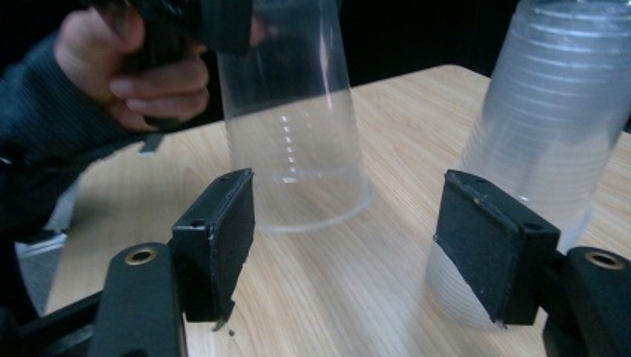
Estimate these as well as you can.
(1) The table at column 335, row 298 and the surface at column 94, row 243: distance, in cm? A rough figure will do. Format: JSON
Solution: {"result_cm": 22}
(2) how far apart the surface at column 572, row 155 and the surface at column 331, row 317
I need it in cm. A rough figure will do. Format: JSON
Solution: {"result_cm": 17}
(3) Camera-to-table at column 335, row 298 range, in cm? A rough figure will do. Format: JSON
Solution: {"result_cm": 23}
